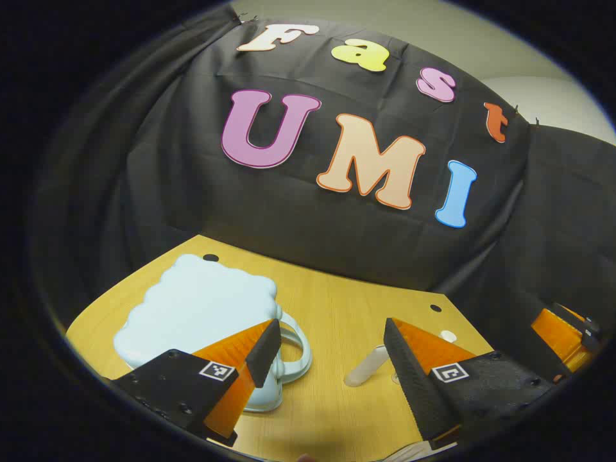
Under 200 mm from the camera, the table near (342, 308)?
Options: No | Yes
No
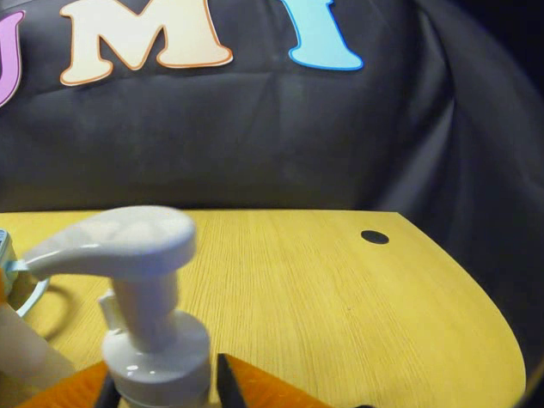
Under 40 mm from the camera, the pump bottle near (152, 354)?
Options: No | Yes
No
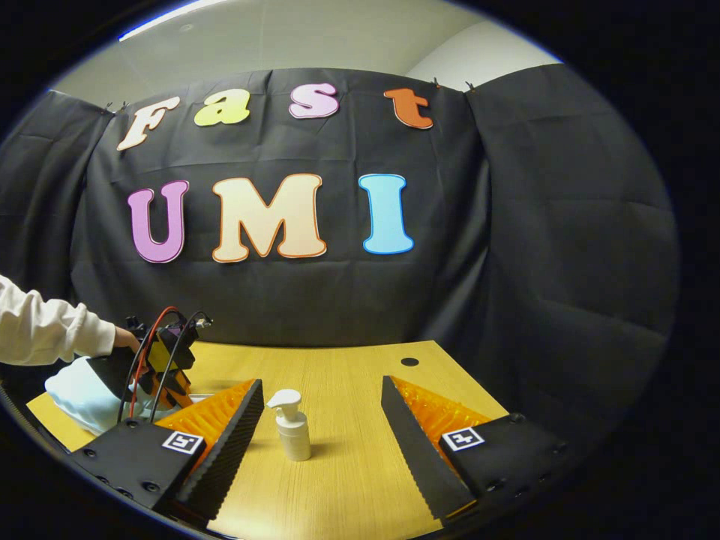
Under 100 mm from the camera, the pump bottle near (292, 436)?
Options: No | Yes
No
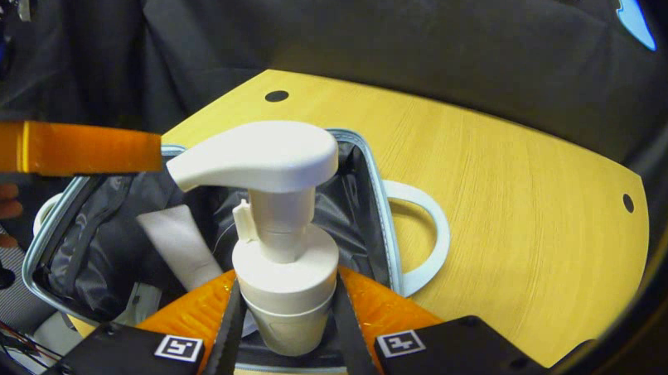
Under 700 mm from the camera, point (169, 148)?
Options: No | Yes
Yes
